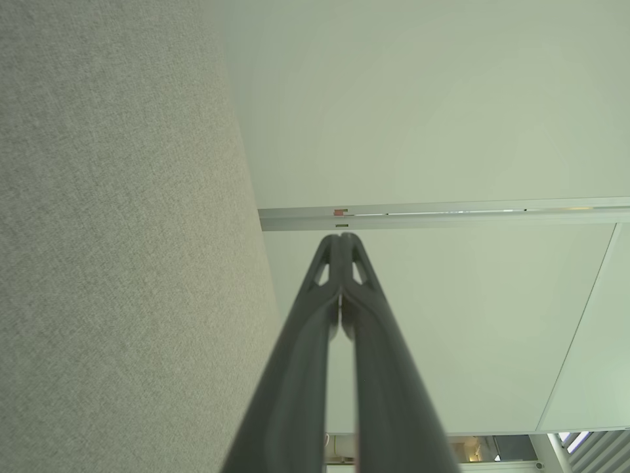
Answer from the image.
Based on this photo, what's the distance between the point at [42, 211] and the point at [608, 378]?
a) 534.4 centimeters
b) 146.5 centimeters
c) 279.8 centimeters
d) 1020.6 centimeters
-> b)
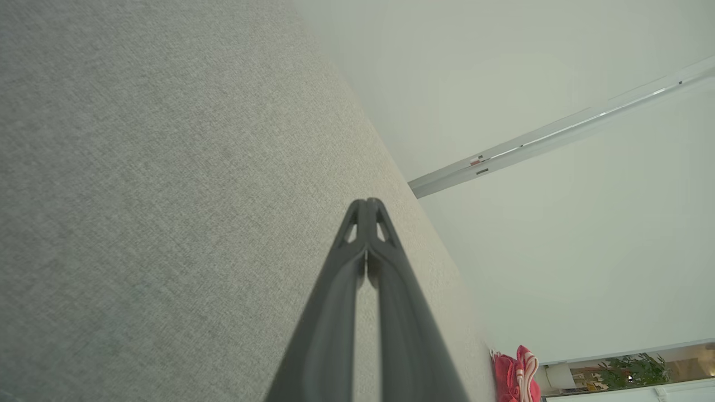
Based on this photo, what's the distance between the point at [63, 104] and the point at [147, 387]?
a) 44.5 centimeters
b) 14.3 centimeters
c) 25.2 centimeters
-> b)
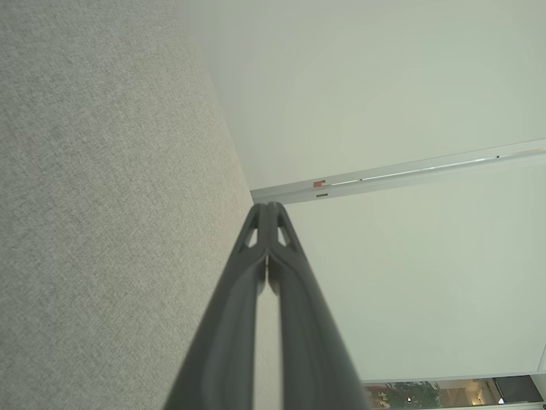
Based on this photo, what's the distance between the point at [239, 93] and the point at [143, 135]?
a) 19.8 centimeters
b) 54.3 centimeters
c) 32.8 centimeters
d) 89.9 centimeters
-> b)
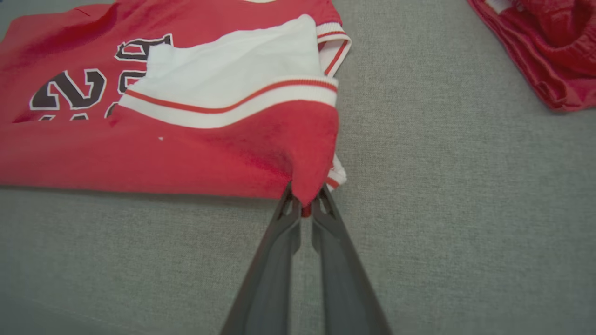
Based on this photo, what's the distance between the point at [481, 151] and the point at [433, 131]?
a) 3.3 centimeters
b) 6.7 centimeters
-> a)
